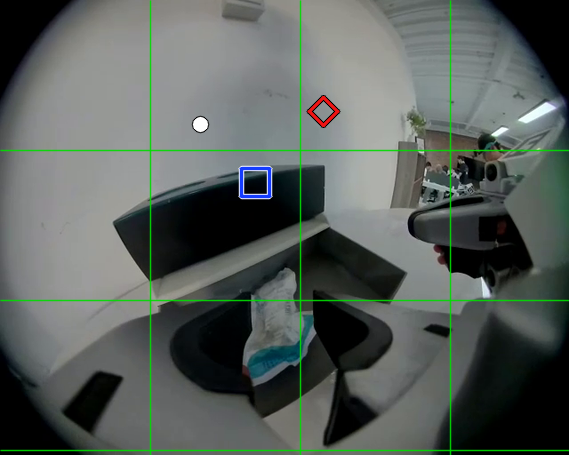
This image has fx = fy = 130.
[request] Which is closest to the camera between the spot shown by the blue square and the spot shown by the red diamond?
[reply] Of the spot shown by the blue square and the spot shown by the red diamond, nearest the camera position is the spot shown by the blue square.
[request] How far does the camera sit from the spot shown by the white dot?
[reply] The depth of the spot shown by the white dot is 176 millimetres.
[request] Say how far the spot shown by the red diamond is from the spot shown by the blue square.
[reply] The real-world distance between the spot shown by the red diamond and the spot shown by the blue square is approximately 345 millimetres.
